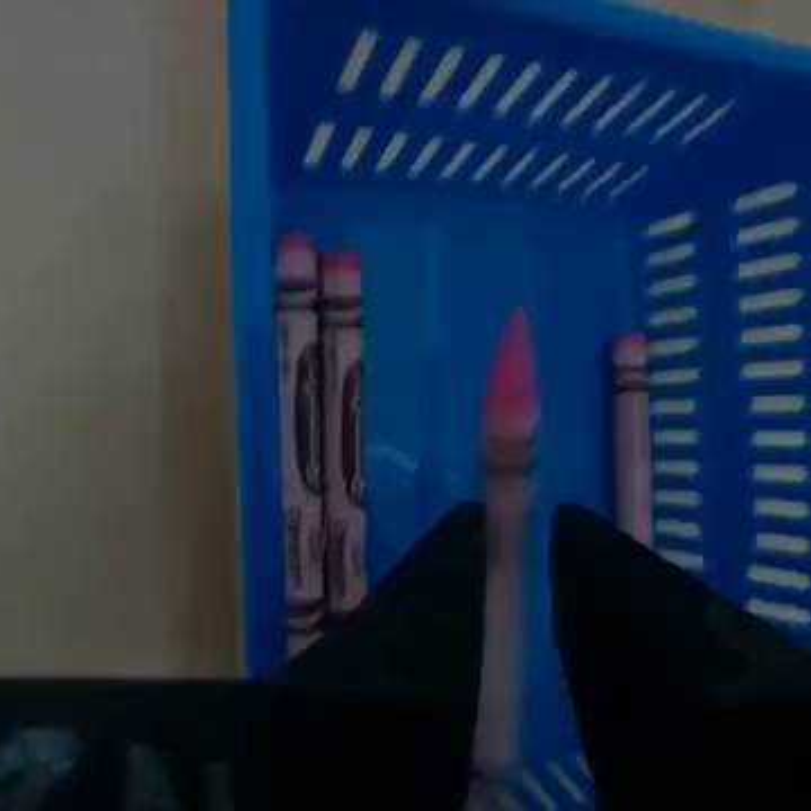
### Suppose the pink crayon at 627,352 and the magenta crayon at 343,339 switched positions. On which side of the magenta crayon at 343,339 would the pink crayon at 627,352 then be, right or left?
left

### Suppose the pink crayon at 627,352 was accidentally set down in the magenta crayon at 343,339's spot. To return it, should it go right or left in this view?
right

